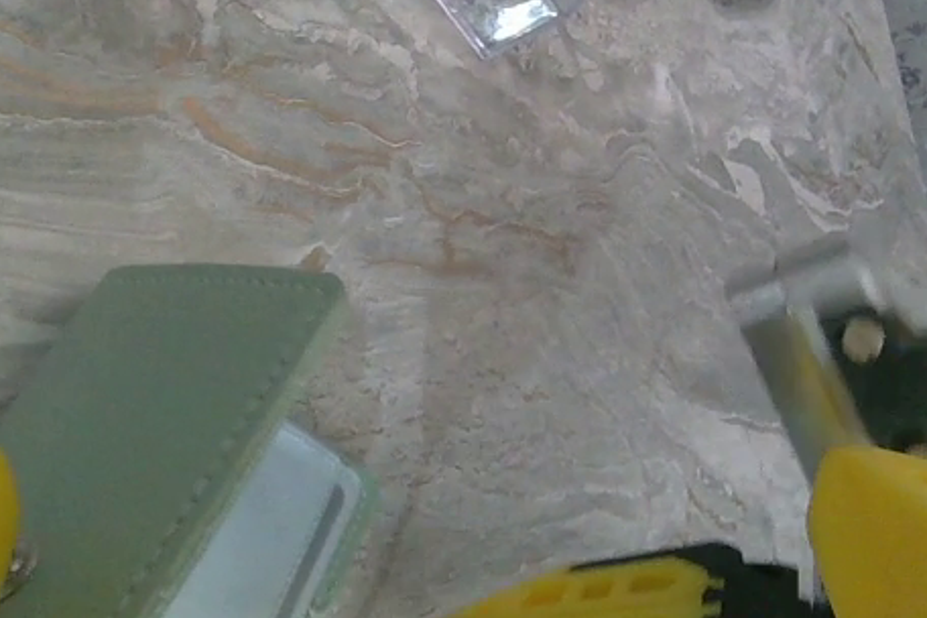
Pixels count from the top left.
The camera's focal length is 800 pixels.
1. What is the projected distance from the fingertips to the pale green card holder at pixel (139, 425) along the approach direction? Answer in a sentence.
The forward offset of the pale green card holder from the gripper's fingertips along the tool axis is 0.025 m.
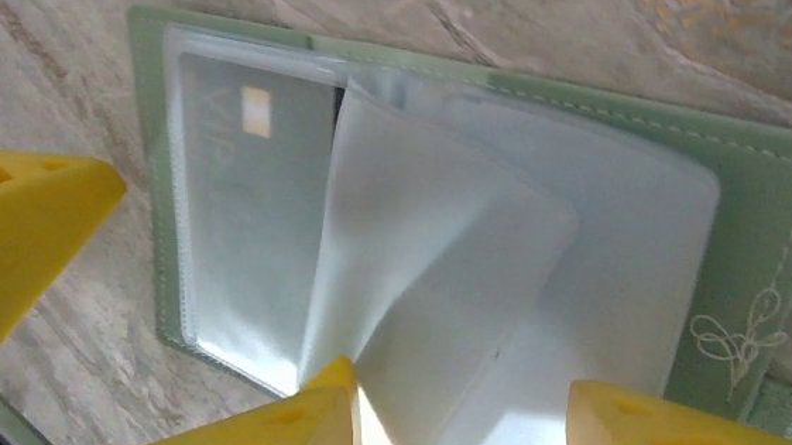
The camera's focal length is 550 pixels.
2. What is the projected distance from the fingertips to the pale green card holder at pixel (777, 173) along the approach direction? Answer in a sentence.
The forward offset of the pale green card holder from the gripper's fingertips along the tool axis is 0.011 m.
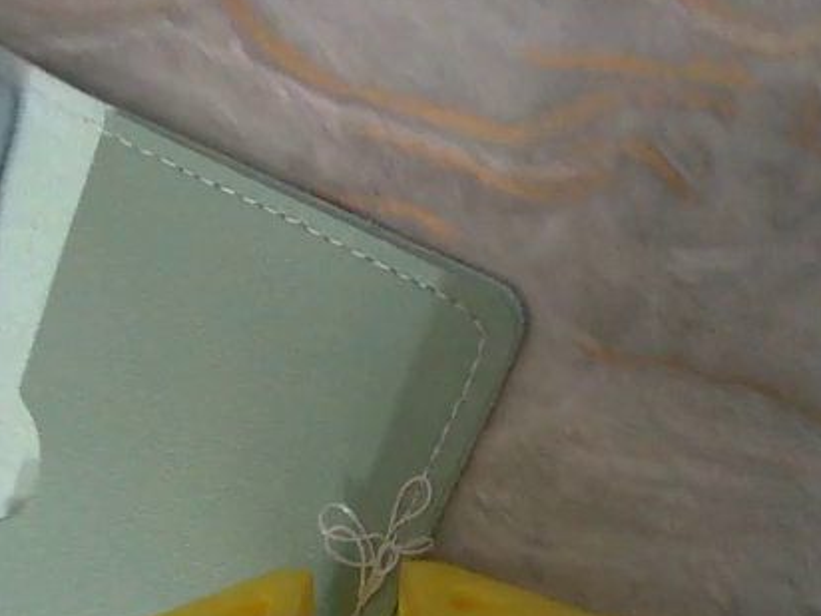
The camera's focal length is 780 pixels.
3. What is the projected distance from the fingertips to the pale green card holder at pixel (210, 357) along the approach direction? Answer in a sentence.
The forward offset of the pale green card holder from the gripper's fingertips along the tool axis is 0.019 m.
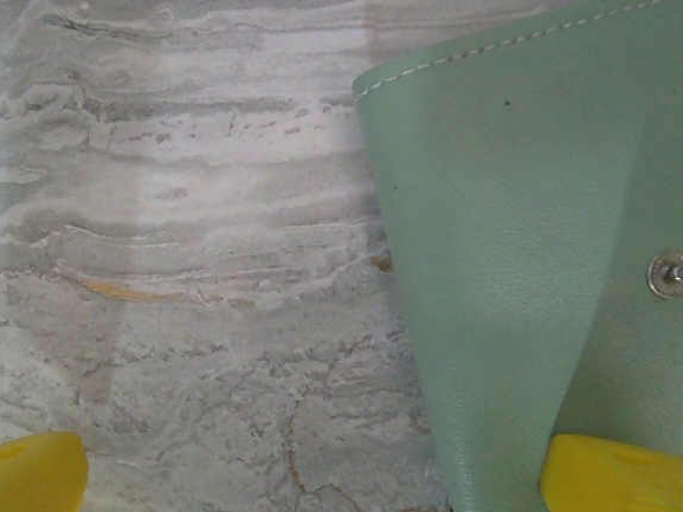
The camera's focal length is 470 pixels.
4. What is the projected distance from the fingertips to the pale green card holder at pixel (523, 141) along the approach direction? Answer in a sentence.
The forward offset of the pale green card holder from the gripper's fingertips along the tool axis is 0.017 m.
